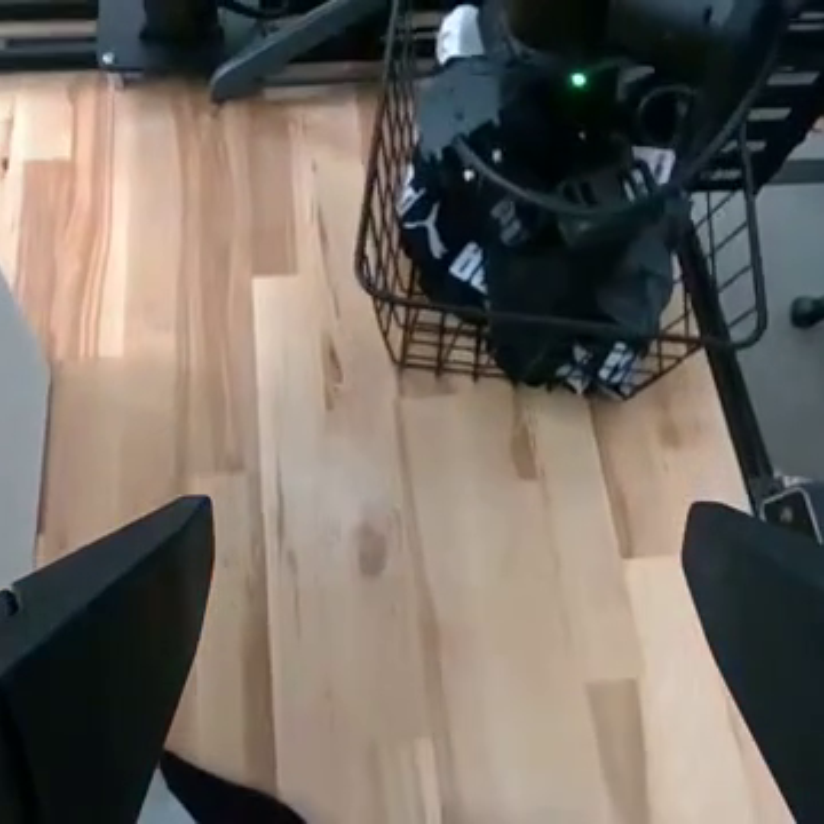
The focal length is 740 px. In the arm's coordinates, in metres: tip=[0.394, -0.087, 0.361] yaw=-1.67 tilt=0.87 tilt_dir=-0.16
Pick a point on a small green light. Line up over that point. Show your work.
Small green light: pixel (577, 83)
Spot straight below the gripper: (358, 761)
Offset right in the picture ≈ 0.098 m
Offset up in the picture ≈ 0.300 m
Picture right, in the arm's axes = (cos(yaw), sin(yaw)) = (cos(-1.67), sin(-1.67)) = (-0.099, -0.995)
Picture up, in the arm's axes = (-sin(yaw), cos(yaw)) = (0.995, -0.099)
Move = offset right × picture right + offset up × picture up = 0.098 × (-0.099, -0.995) + 0.300 × (0.995, -0.099) = (0.289, -0.127) m
New position = tip + move = (0.394, -0.087) + (0.289, -0.127) = (0.683, -0.214) m
Distance to move = √(0.289² + (-0.127)²) = 0.316 m
Lined up before the move (within 0.02 m)? 0.316 ≥ 0.02, so no
